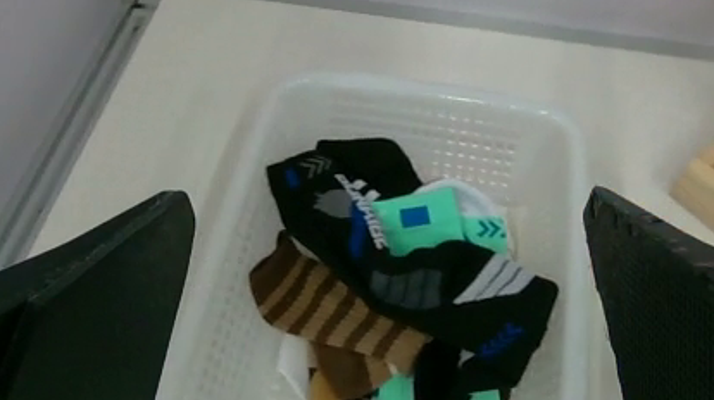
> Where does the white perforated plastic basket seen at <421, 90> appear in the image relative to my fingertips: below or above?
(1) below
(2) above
2
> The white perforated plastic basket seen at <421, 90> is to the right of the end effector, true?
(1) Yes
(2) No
1
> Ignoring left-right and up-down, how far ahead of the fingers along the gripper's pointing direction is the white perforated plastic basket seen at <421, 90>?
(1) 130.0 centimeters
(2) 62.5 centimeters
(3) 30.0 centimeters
3
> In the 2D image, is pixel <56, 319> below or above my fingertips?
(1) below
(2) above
1
